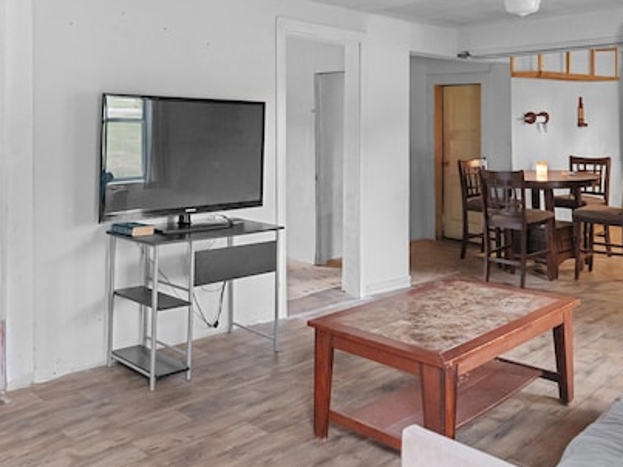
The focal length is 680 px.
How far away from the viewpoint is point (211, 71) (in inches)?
165

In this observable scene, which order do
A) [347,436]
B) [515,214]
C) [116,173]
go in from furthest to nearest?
[515,214]
[116,173]
[347,436]

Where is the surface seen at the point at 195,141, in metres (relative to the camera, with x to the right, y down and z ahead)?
(-0.66, -0.53, 3.84)

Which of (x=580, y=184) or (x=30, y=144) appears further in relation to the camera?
(x=580, y=184)

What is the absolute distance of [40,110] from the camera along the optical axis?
137 inches

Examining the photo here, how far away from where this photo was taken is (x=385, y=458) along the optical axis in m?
2.74

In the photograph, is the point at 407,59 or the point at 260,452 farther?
the point at 407,59

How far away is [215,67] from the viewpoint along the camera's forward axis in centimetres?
422

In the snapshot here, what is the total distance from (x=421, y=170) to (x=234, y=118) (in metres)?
4.39

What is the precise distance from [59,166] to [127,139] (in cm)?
39

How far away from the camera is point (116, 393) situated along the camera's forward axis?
3411 mm

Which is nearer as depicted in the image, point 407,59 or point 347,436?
point 347,436

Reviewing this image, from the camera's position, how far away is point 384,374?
145 inches

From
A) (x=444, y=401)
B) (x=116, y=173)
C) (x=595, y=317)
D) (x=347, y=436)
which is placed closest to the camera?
(x=444, y=401)

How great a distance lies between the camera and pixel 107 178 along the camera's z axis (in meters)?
3.52

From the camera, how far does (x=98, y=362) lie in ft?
12.6

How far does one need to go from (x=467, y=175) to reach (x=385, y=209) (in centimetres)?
157

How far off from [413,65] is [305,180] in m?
2.34

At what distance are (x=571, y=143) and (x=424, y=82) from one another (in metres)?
2.01

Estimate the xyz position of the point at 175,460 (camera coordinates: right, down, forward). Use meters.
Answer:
(-0.54, 0.90, 2.72)

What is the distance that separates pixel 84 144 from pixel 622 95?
323 inches

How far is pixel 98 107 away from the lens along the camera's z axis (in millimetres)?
3700

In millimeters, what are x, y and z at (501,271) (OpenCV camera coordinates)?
(1793, 355, 6424)
